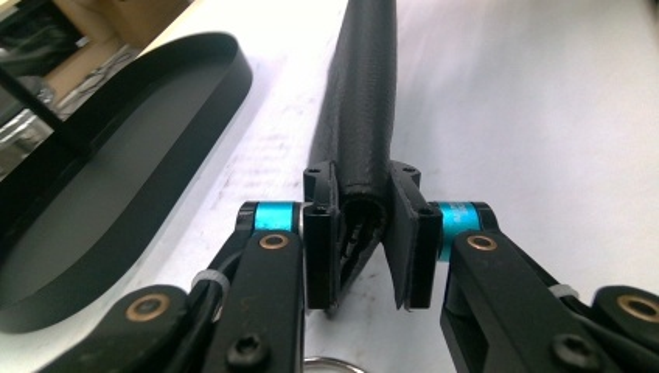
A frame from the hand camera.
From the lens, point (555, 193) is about 166 millimeters away.
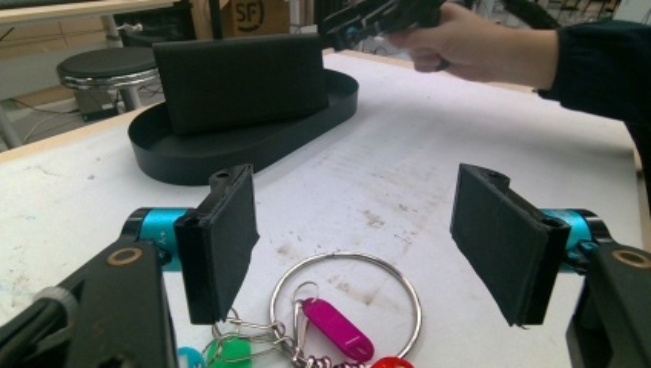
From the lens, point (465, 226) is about 101 millimeters away.
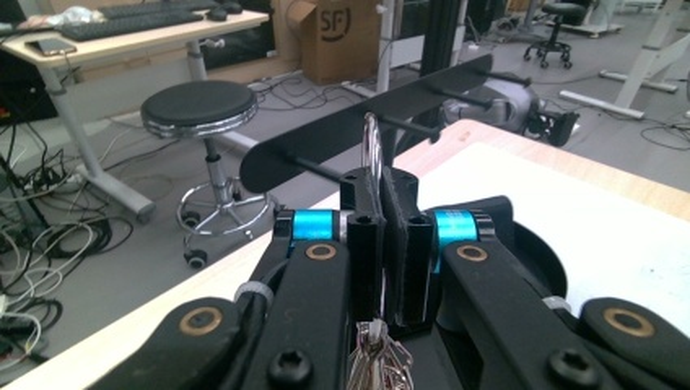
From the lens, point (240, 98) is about 1008 millimeters away.
